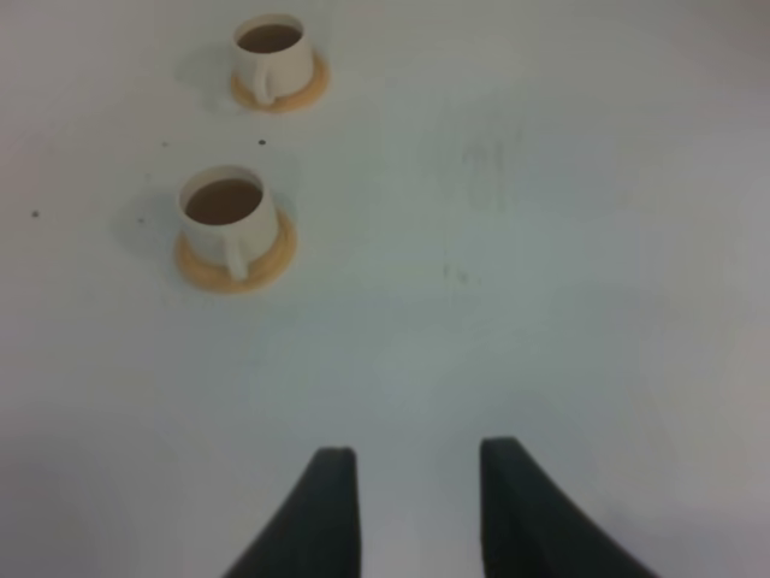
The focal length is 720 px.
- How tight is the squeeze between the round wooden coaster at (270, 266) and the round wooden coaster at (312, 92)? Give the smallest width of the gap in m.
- 0.12m.
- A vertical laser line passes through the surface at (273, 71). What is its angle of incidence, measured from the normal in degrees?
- 85 deg.
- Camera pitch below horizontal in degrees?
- 52 deg.
